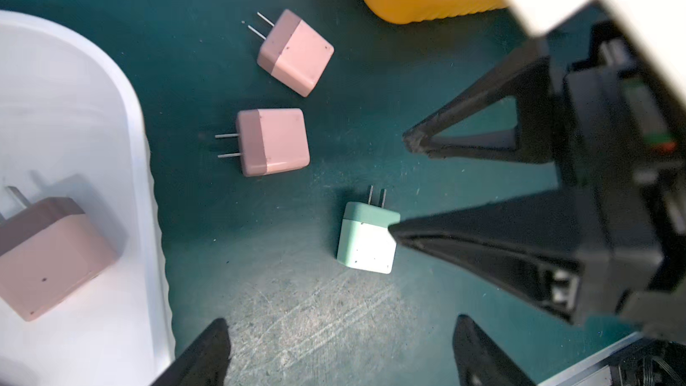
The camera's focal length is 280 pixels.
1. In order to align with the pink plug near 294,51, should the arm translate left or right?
To reach the pink plug near 294,51, the hand has to go left.
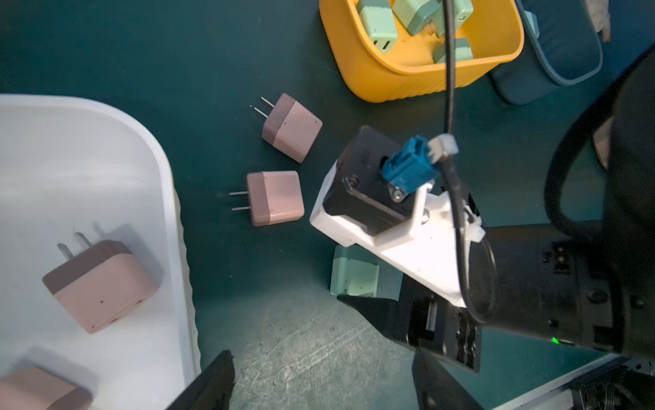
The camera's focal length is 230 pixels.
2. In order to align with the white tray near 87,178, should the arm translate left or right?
To reach the white tray near 87,178, the hand has to go left.
